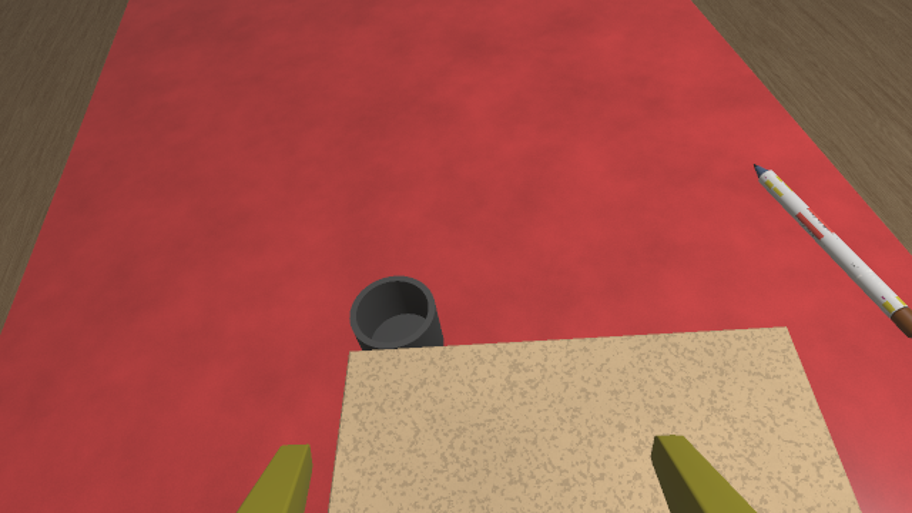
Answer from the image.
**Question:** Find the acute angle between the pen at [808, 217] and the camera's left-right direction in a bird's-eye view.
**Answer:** 73 deg.

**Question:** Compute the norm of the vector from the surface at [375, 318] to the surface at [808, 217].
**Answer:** 24.6 cm.

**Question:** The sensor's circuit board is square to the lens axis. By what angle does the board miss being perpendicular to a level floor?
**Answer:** 51 deg.

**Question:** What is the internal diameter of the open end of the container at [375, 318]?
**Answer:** 3.6 cm.

